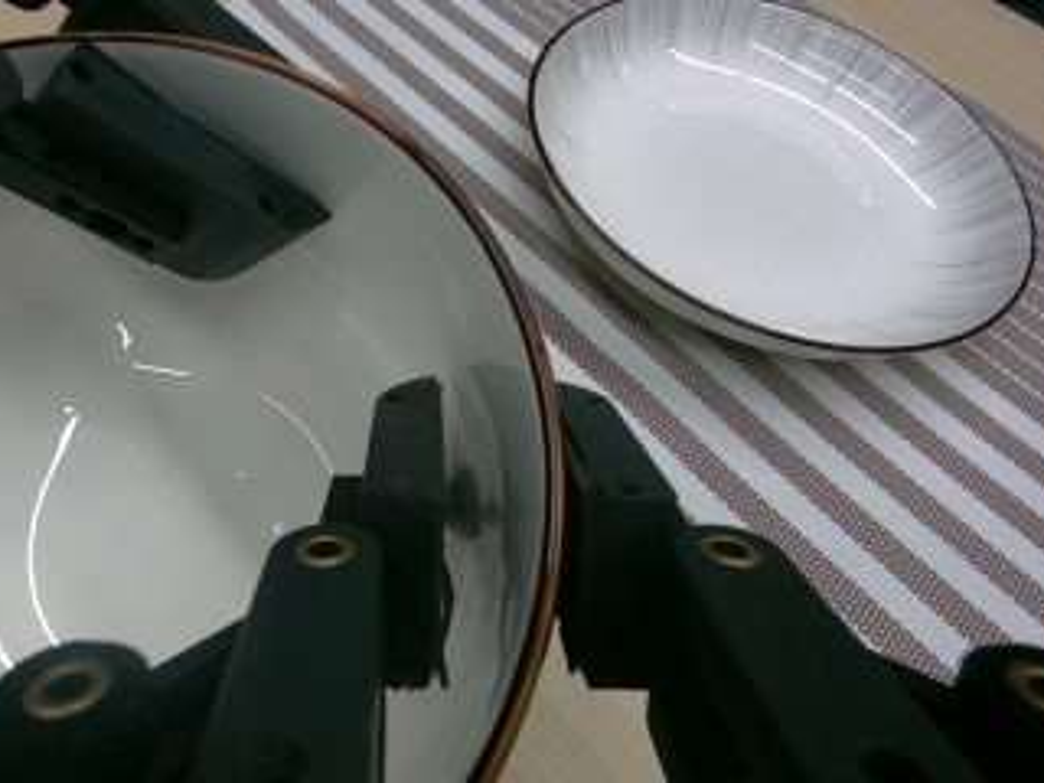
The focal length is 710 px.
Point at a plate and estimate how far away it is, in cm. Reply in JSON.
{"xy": [791, 190], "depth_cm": 27.7}
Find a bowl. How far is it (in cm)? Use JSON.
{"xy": [50, 425], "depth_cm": 13.6}
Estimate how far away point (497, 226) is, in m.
0.26
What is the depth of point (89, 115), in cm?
7.3
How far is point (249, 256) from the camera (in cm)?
9.5
